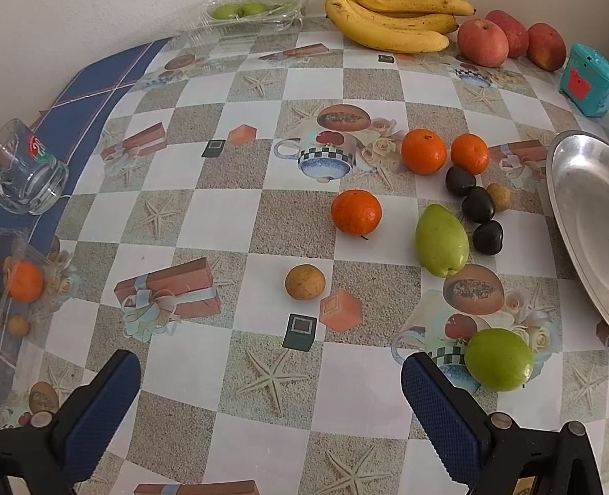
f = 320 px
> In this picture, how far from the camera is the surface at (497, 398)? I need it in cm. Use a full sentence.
Seen from the camera, the surface at (497, 398) lies at a depth of 17.4 centimetres.
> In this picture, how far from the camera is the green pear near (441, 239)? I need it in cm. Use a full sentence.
Seen from the camera, the green pear near (441, 239) lies at a depth of 19.7 centimetres.
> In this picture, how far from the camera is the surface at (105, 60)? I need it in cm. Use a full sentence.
Seen from the camera, the surface at (105, 60) lies at a depth of 48.1 centimetres.
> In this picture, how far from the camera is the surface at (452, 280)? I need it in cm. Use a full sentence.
Seen from the camera, the surface at (452, 280) lies at a depth of 21.7 centimetres.
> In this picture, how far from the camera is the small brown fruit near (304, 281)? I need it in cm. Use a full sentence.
Seen from the camera, the small brown fruit near (304, 281) lies at a depth of 20.4 centimetres.
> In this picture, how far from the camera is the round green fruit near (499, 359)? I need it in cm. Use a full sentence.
Seen from the camera, the round green fruit near (499, 359) lies at a depth of 16.0 centimetres.
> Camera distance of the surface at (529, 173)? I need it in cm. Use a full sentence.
From the viewpoint of this photo, the surface at (529, 173) is 24.9 centimetres away.
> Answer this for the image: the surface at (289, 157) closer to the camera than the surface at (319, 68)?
Yes.
